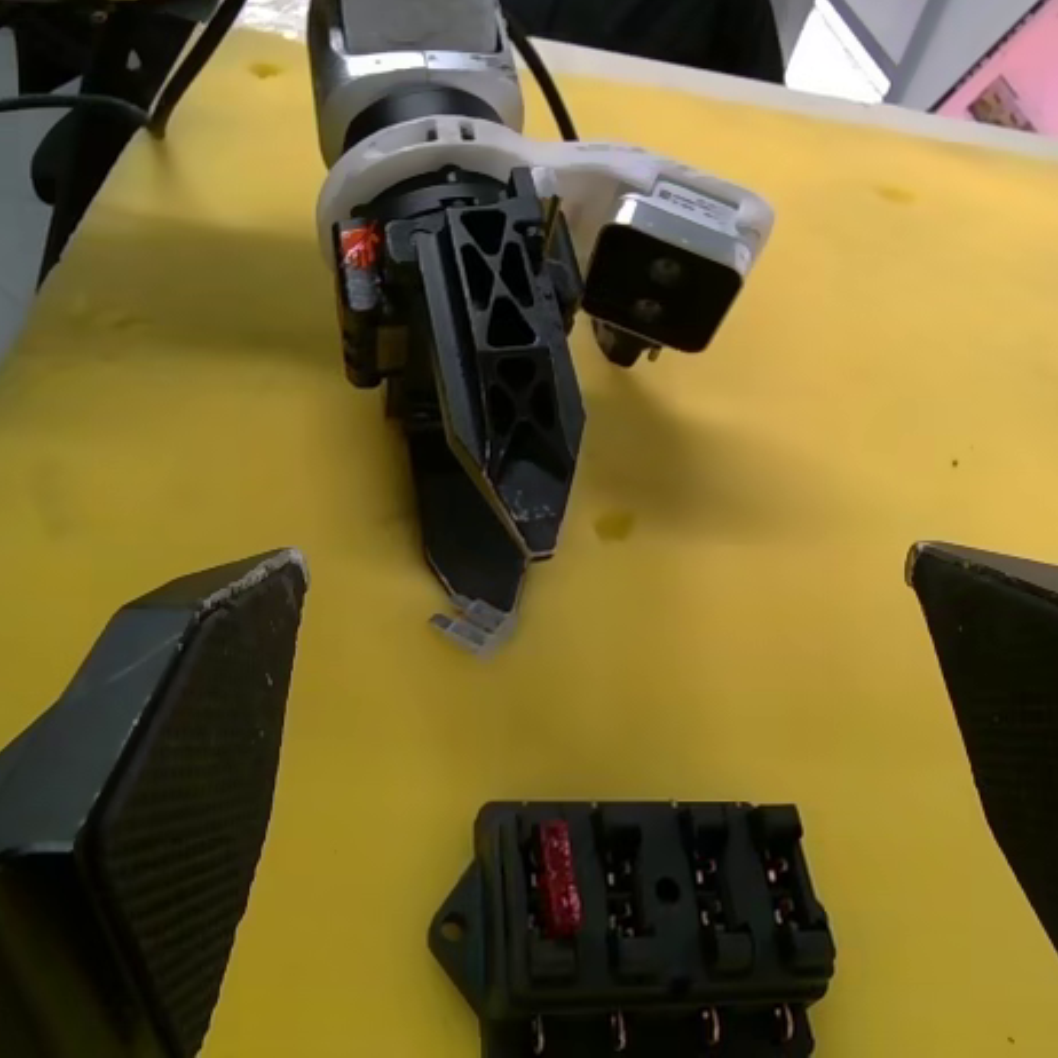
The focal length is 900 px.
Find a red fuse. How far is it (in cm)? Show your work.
Location: (550, 869)
Opposite edges: (547, 820), (566, 940)
Apparent span = sqrt((566 - 547)^2 + (940 - 820)^2) = 121 px
Actual span: about 2.0 cm
Distance from the camera = focal length * actual span / apparent span = 900 * 2.0 / 121 = 14.9 cm
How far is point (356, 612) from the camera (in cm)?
22.0
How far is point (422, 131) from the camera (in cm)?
22.2
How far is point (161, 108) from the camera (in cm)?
33.1
